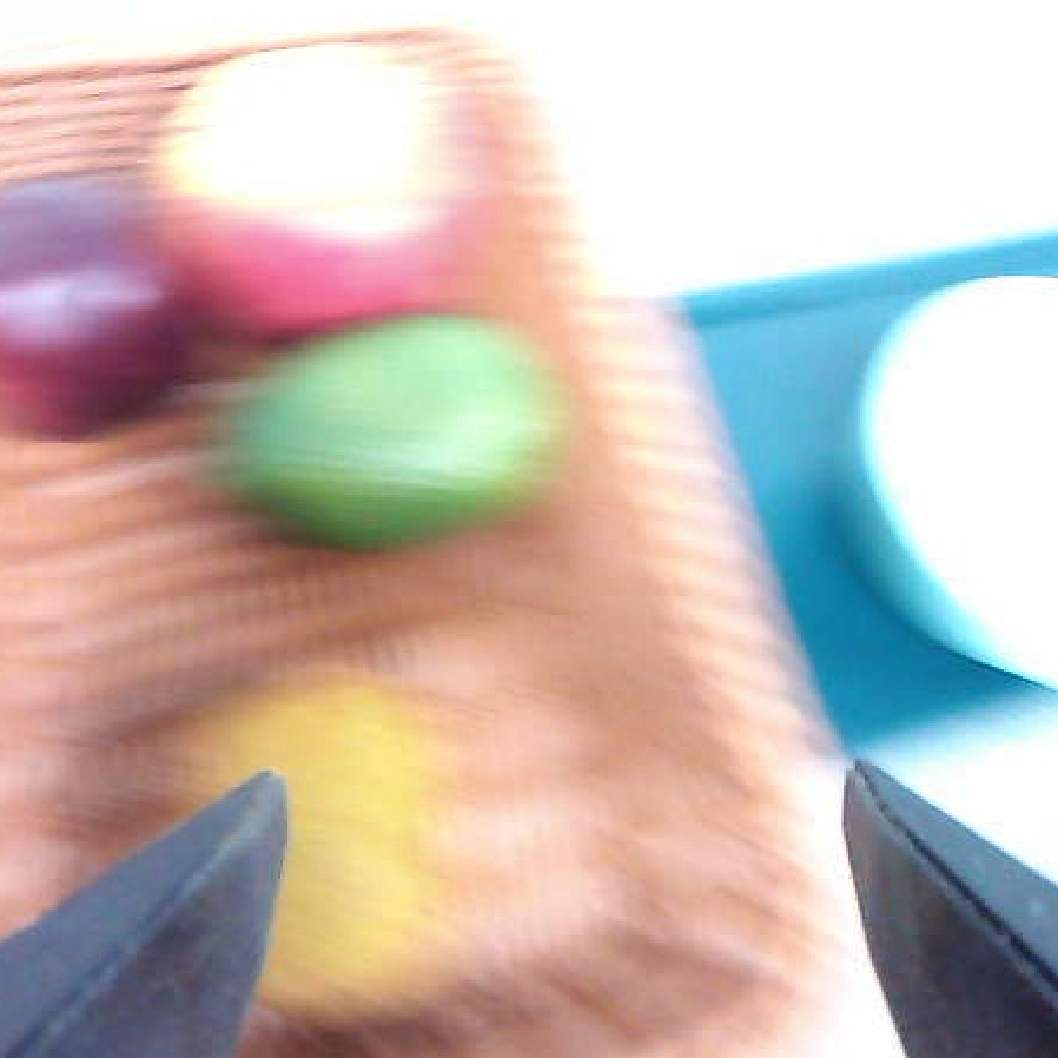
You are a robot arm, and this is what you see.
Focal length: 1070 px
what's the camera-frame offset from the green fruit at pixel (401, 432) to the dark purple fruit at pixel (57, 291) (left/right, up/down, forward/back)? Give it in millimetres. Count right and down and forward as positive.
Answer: (-77, -31, -8)
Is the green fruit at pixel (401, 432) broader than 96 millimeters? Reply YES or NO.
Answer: NO
